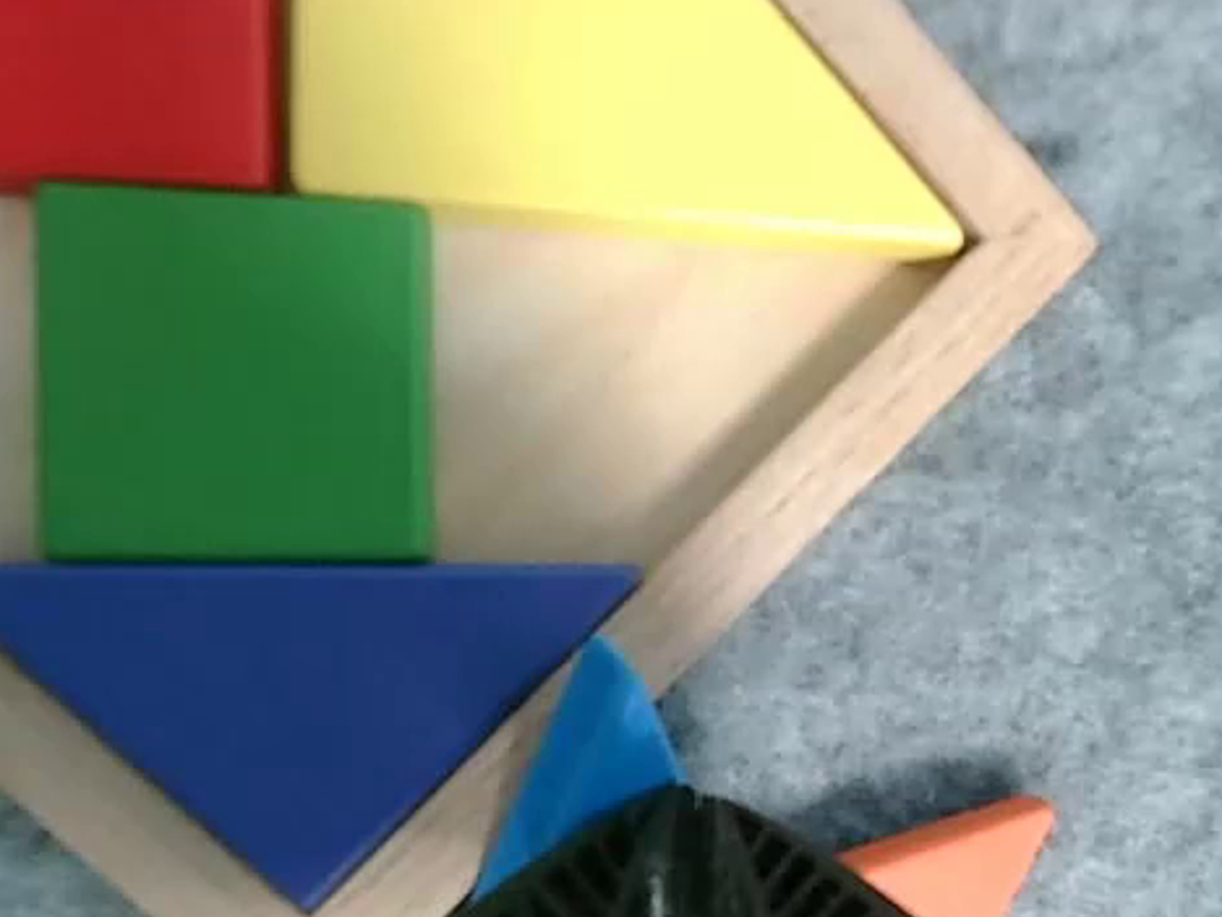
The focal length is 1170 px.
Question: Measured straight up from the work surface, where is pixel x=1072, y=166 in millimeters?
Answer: 0

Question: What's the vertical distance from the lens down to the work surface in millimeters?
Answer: 131

